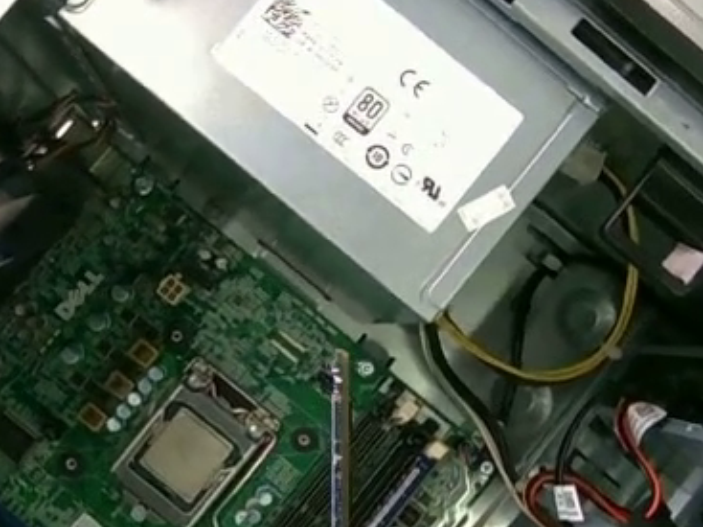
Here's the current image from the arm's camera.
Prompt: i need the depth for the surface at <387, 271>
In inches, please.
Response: The surface at <387, 271> appears at a camera distance of 8.3 in.

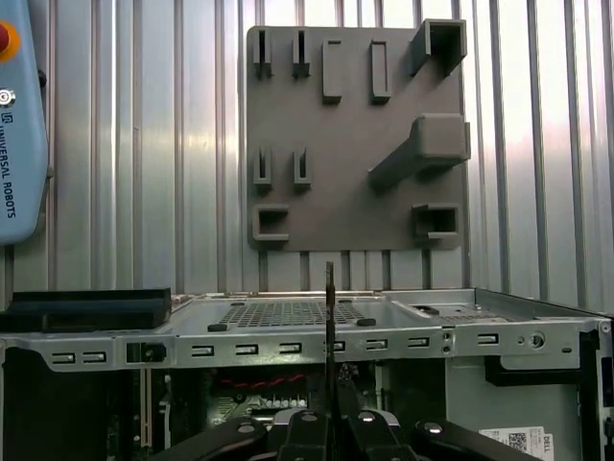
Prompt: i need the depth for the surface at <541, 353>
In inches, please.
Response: The surface at <541, 353> appears at a camera distance of 7.9 in.

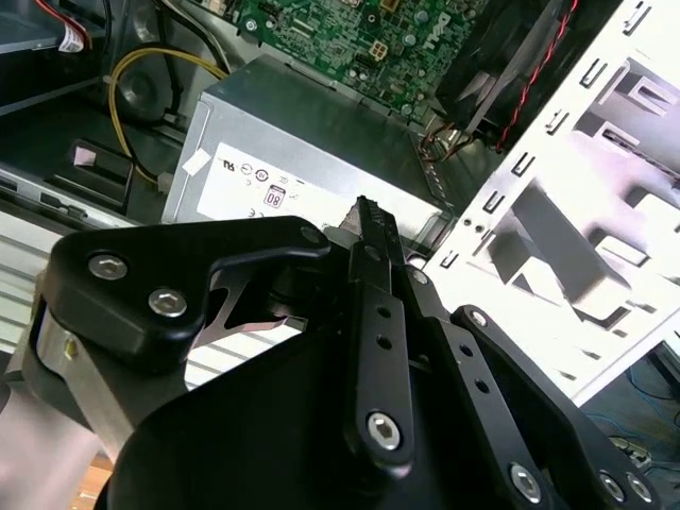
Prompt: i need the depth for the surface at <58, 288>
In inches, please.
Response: The surface at <58, 288> appears at a camera distance of 2.8 in.

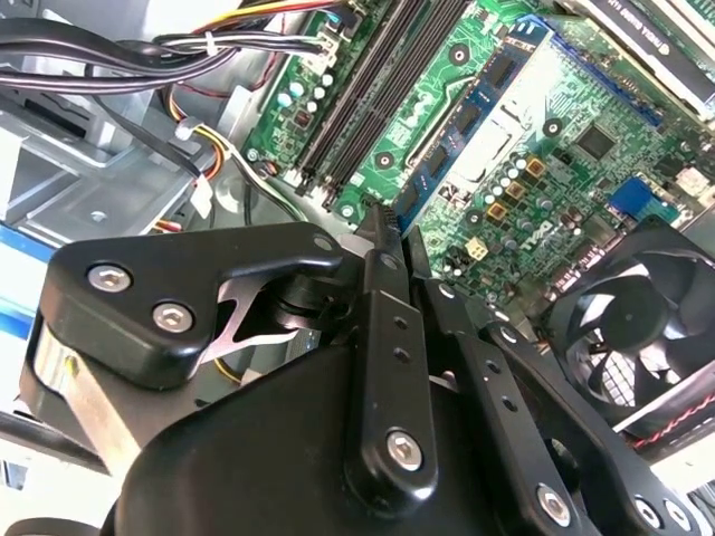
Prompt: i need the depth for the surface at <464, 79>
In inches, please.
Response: The surface at <464, 79> appears at a camera distance of 10.1 in.

